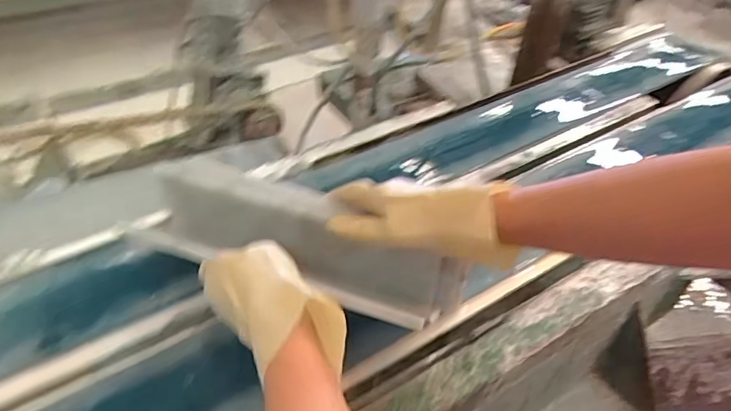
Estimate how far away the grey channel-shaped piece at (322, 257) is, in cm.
51.9
